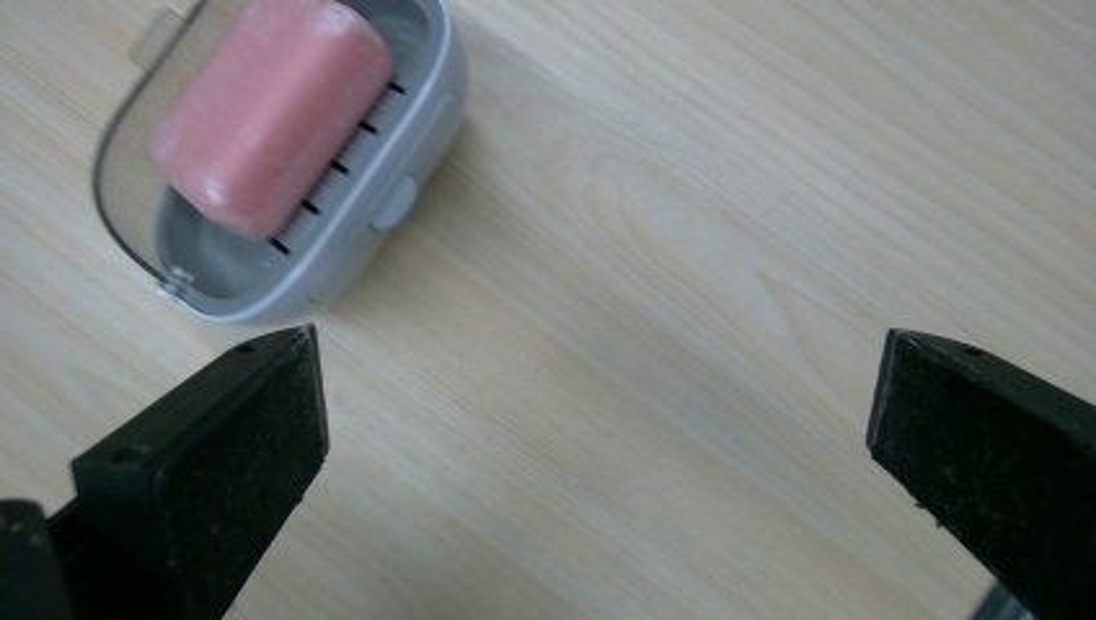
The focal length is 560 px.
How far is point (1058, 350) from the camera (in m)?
0.224
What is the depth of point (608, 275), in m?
0.226
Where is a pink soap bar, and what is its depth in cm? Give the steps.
Pixel: (270, 114)
Edge pixels: (206, 59), (338, 156)
Span in pixels = √((338 − 206)² + (156 − 59)²) = 164 px
True span ≈ 4.8 cm
Depth = focal length × true span / span in pixels = 560 × 4.8 / 164 = 16.4 cm
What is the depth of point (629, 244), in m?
0.227
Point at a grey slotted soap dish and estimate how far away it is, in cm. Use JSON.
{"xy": [412, 127], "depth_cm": 17.9}
